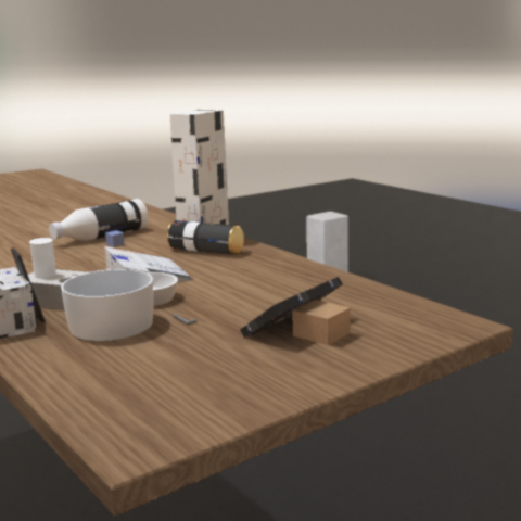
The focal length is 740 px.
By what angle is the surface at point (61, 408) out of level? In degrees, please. 0 degrees
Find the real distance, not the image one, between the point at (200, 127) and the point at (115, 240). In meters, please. 0.265 metres
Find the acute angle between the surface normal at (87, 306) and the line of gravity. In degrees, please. 88 degrees
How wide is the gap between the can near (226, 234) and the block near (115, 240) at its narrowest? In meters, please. 0.103 metres
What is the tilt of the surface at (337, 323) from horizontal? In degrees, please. 90 degrees
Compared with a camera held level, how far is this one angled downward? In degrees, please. 16 degrees
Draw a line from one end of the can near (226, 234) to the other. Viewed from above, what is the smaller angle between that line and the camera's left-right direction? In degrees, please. 25 degrees
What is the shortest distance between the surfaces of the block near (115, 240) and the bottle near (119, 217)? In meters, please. 0.029 metres
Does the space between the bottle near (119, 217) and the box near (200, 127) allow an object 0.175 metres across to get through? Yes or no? No
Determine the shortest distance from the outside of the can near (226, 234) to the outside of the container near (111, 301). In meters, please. 0.280 metres
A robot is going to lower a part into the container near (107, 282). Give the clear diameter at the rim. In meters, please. 0.114 metres
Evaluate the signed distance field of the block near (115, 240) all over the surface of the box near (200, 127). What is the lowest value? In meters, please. 0.100 metres
